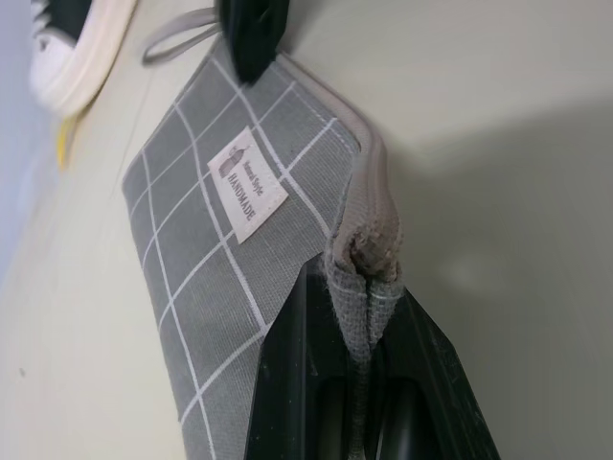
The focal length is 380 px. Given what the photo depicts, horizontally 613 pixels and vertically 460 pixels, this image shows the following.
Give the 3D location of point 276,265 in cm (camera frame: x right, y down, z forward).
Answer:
(-0.9, 1.0, 11.8)

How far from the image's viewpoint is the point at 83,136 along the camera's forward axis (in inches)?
16.67

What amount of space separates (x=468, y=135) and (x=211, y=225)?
9.9cm

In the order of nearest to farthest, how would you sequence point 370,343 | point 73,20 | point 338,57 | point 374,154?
point 370,343
point 374,154
point 338,57
point 73,20

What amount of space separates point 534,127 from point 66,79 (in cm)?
46.9

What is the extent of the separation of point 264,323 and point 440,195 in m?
0.061

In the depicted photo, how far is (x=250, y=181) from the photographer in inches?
5.68

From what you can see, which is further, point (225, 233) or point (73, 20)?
point (73, 20)

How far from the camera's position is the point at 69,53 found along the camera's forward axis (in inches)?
15.55

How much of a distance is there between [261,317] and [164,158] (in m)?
0.131

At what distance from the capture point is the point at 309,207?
0.118 metres

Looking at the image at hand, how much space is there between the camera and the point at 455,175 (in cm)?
9.6

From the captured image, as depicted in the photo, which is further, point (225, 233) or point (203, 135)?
point (203, 135)

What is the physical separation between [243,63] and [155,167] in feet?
0.274

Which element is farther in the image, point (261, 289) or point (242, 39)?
point (242, 39)

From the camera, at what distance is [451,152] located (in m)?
0.099

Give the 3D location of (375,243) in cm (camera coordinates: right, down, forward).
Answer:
(1.3, 0.2, 7.0)

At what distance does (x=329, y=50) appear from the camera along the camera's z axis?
14.6 cm

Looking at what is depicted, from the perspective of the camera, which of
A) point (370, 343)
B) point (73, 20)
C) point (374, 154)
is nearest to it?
point (370, 343)

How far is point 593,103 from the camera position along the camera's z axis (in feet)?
0.259

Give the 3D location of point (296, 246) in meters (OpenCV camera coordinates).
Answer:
(-0.003, 0.004, 0.115)

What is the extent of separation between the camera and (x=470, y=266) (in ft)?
0.273

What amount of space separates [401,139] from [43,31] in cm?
44.9
